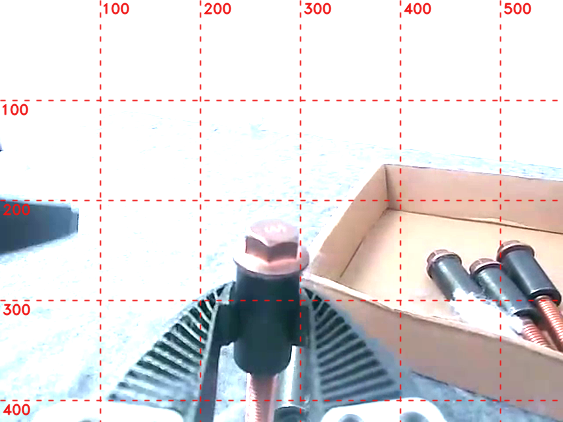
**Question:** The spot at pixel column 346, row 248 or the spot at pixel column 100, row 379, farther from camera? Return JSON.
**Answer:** {"result": "spot at pixel column 346, row 248"}

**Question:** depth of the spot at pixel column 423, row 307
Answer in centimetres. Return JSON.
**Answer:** {"result_cm": 22.4}

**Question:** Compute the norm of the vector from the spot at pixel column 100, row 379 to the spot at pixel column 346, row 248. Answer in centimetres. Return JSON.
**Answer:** {"result_cm": 15.6}

